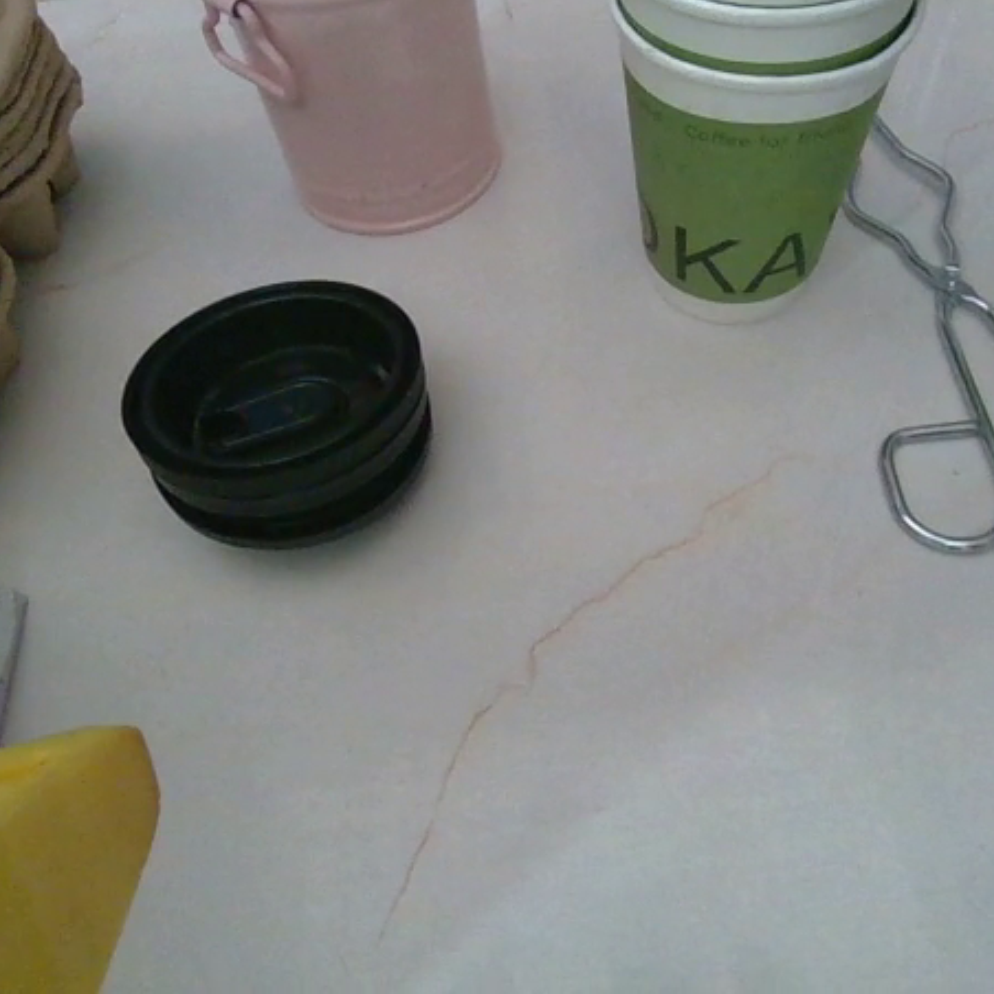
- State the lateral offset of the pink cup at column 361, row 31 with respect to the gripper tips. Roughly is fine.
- 7 cm to the left
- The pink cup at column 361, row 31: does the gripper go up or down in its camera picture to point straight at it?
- up
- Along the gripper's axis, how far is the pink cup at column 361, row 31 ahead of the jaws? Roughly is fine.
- 25 cm
